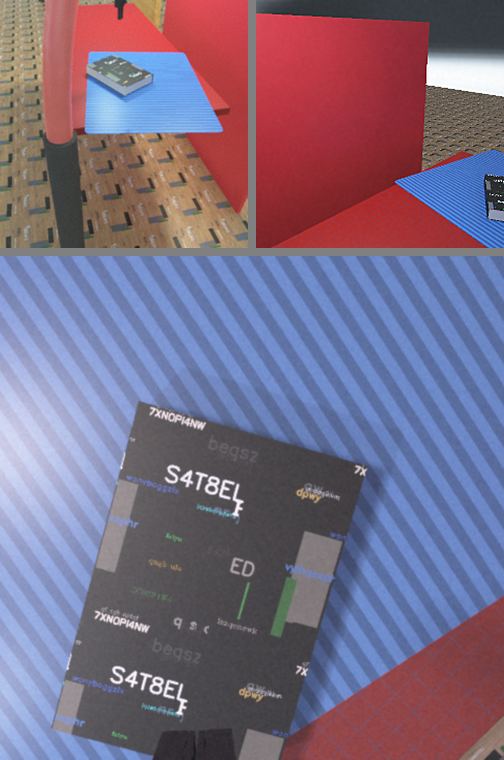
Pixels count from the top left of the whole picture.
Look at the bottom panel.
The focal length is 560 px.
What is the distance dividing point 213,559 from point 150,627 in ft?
0.179

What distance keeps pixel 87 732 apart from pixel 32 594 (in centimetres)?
9.3

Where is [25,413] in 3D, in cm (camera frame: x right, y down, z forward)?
(-14.2, -6.0, 35.2)

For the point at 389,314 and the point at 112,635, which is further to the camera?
the point at 389,314

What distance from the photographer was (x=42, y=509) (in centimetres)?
35.7

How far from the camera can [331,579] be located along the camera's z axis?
33.2 centimetres

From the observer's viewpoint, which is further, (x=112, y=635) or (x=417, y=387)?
(x=417, y=387)

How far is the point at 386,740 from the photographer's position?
0.375 m

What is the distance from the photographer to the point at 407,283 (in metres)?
0.354

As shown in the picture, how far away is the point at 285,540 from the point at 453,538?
116 mm

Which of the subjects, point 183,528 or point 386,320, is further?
point 386,320

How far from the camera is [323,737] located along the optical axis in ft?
1.225

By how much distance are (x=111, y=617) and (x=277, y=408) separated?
0.537 ft

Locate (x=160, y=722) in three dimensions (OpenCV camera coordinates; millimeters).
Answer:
(-55, 128, 335)

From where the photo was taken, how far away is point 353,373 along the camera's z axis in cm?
35.7

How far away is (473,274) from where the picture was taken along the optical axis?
13.99 inches

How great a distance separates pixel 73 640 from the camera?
1.190 ft
